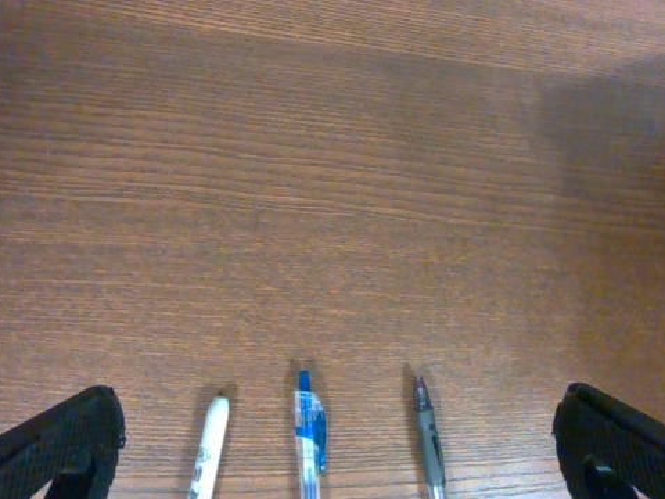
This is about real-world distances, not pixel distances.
Query: How much distance lies between point (516,226) and point (437,433), point to point?
Result: about 13.0 cm
Query: Give me the range from the camera to point (560,330).
Result: about 26.6 cm
Query: Which lies at the greater depth: point (546,35) or point (437,433)?
Result: point (546,35)
Query: What's the as-the-crow-flies distance from point (546,35) to point (306,154)?
Result: about 18.2 cm
